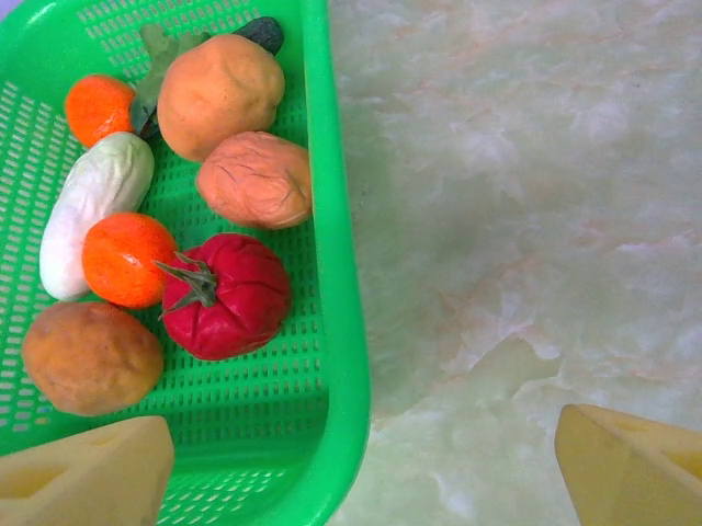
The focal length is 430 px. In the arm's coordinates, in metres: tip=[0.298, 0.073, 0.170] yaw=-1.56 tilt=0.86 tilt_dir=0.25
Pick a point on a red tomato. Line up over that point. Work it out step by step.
Red tomato: at (225, 296)
Going straight down, the gripper lands at: (439, 436)
Error right in the image ~ -0.095 m
Error up in the image ~ 0.069 m
Image right, in the arm's axes = (cos(yaw), sin(yaw)) = (cos(-1.56), sin(-1.56)) = (0.011, -1.000)
Image up, in the arm's axes = (-sin(yaw), cos(yaw)) = (1.000, 0.011)
Move = error right * image right + error up * image up = -0.095 * (0.011, -1.000) + 0.069 * (1.000, 0.011) = (0.068, 0.096) m
Target = tip + move = (0.298, 0.073) + (0.068, 0.096) = (0.366, 0.169) m
Distance to move = sqrt(0.068**2 + 0.096**2) = 0.118 m
Lined up already (within 0.02 m)? 0.118 >= 0.02, so no
